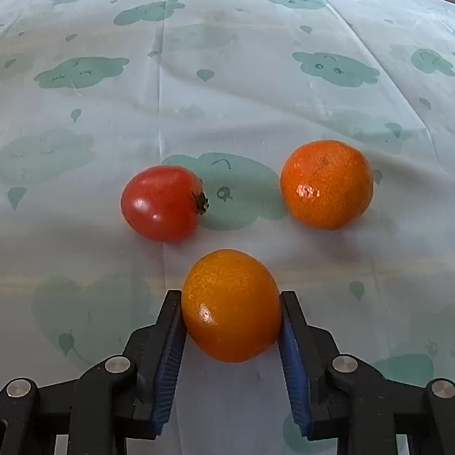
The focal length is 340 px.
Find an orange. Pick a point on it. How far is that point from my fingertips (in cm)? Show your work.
Where the fingertips would meet: at (231, 302), depth ~ 13.1 cm
Orange: at (232, 315), depth ~ 10.0 cm
Ahead = object depth - fingertip depth = 10.0 - 13.1 = -3.1 cm
Right of the fingertips ~ 0.1 cm
Down from the fingertips ~ -0.4 cm
Total distance = sqrt(ahead**2 + right**2 + down**2) = sqrt((-3.1)**2 + 0.1**2 + (-0.4)**2) = 3.1 cm
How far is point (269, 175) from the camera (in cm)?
16.6
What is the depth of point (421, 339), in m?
0.12
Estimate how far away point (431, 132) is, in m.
0.20
